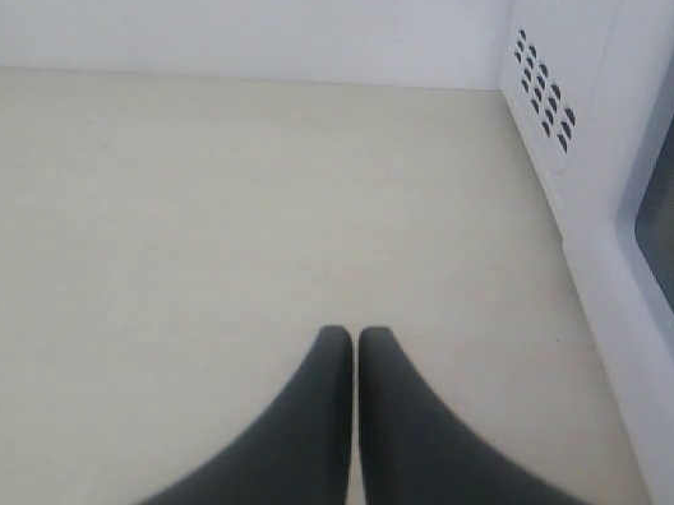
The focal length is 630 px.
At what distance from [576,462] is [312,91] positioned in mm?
468

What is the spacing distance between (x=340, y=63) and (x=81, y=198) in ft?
0.974

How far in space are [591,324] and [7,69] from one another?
0.644 meters

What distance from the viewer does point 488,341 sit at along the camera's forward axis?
1.225ft

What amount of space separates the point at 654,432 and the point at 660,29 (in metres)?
0.184

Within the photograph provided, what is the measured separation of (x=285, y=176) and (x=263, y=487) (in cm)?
46.7

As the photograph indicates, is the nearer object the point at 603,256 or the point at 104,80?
the point at 603,256

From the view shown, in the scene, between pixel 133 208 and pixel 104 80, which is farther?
pixel 104 80

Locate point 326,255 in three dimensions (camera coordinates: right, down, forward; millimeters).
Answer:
(-8, 2, 438)

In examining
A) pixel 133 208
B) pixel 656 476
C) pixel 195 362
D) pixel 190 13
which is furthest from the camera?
pixel 190 13

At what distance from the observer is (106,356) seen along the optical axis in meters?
0.364

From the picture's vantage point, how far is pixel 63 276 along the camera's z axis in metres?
0.419

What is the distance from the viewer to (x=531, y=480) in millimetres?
64

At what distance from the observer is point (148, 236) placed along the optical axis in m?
0.454

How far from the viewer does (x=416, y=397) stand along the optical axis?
0.285 feet

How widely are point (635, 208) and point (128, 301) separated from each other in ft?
0.988

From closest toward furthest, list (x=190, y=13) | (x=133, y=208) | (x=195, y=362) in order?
(x=195, y=362)
(x=133, y=208)
(x=190, y=13)

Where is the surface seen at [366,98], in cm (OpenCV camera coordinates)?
(3.1, -16.0, 64.6)

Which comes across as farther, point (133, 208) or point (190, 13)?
point (190, 13)

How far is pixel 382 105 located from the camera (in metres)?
0.635

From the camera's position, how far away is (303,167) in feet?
1.751

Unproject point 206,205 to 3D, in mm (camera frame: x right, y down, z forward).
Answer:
(-100, -36, 485)

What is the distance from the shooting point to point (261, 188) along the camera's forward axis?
1.665 ft
